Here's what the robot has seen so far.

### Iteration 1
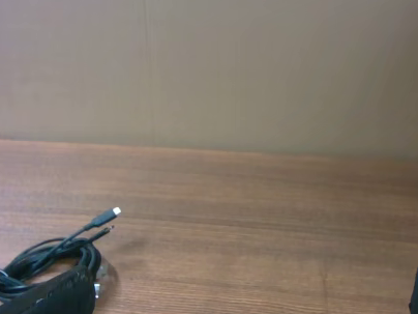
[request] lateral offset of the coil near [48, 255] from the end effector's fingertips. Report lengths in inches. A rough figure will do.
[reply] Left: 9 inches
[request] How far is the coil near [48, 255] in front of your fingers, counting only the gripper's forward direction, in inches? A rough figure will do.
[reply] 8 inches

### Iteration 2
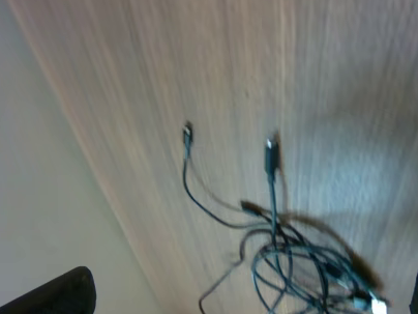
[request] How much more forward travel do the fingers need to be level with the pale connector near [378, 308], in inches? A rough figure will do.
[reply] 6 inches
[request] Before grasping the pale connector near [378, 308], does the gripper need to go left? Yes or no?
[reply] No

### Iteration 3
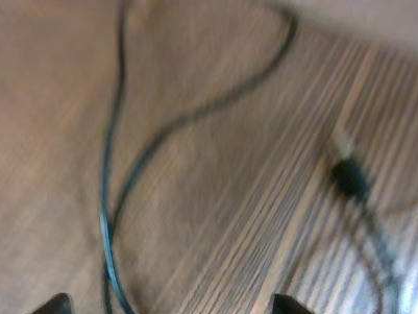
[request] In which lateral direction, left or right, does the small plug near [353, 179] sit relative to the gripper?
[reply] Right
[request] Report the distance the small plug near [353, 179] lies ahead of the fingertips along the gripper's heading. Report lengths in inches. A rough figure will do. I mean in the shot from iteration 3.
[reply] 3 inches
